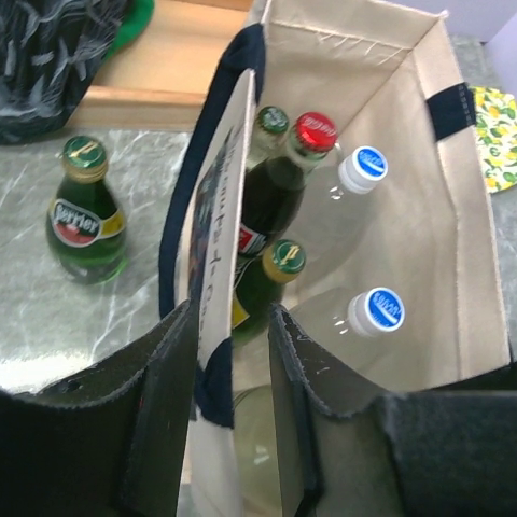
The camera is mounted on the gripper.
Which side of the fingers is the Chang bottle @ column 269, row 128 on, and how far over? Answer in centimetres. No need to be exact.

right by 2 cm

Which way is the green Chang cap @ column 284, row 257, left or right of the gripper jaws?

right

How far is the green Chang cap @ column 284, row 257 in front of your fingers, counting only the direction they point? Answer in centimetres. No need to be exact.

10 cm

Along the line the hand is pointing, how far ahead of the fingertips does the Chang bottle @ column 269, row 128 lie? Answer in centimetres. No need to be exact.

22 cm

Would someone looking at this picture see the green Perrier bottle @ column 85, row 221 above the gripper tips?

yes

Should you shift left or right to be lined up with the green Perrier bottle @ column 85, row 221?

left

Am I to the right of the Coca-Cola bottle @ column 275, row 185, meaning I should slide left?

no

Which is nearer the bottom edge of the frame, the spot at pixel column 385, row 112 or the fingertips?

the fingertips

